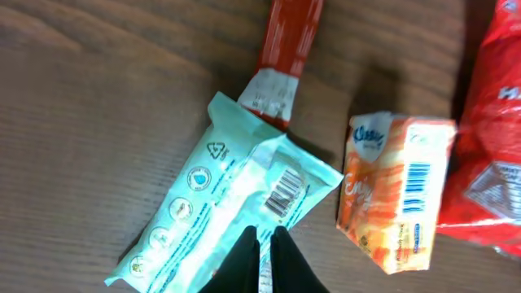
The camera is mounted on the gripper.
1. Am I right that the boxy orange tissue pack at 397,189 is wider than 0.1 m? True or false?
false
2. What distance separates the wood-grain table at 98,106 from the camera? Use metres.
It's roughly 0.151 m from the lens.
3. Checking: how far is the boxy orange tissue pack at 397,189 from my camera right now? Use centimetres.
Close to 12.1 cm.
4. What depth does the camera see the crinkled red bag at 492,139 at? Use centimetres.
The camera is 13.9 cm from the crinkled red bag at 492,139.
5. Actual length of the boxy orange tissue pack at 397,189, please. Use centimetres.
It's 7.4 cm long.
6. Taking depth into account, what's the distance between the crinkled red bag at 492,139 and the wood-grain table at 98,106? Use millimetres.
About 218 mm.
